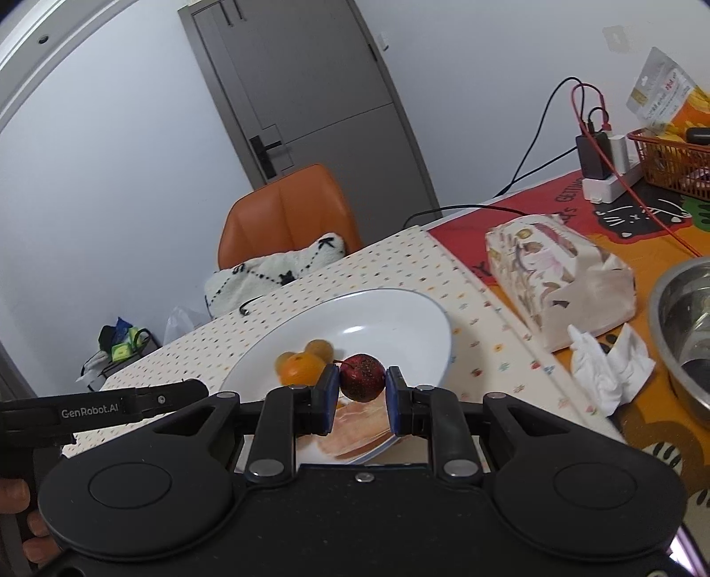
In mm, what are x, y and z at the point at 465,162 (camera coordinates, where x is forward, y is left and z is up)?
(1275, -422, 551)

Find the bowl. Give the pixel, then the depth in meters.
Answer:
(399, 320), 0.293 meters

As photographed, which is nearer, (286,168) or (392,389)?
(392,389)

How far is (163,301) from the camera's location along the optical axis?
172.8cm

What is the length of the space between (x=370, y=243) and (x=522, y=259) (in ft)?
5.338

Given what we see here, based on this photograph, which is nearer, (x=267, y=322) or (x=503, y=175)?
(x=267, y=322)

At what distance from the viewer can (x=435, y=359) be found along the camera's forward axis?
22.4 centimetres

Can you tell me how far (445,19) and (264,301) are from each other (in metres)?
1.059

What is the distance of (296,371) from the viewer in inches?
10.21

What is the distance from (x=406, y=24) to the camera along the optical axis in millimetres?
1024

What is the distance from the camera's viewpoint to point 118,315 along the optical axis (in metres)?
1.685

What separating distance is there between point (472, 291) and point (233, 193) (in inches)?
63.28

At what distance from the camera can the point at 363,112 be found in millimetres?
1562

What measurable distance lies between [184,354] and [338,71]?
159.5 cm

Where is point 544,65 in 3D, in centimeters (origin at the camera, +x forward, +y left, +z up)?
(57.3, -43.7, 55.5)

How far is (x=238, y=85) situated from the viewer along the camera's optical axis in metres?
1.373

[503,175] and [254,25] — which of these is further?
[254,25]

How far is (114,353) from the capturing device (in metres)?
1.539
